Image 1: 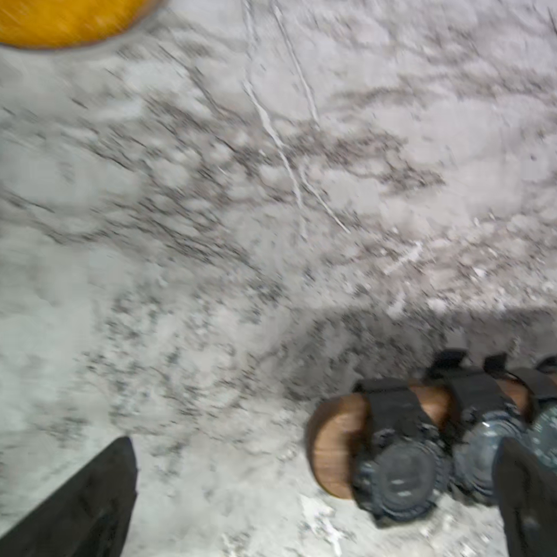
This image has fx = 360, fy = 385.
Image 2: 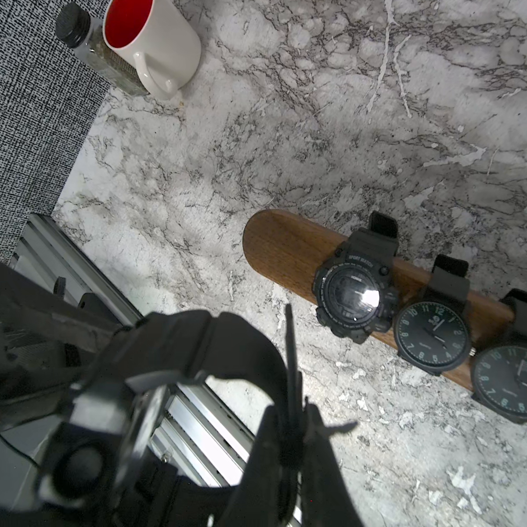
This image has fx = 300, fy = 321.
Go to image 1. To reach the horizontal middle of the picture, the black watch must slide left.
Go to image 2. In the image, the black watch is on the right.
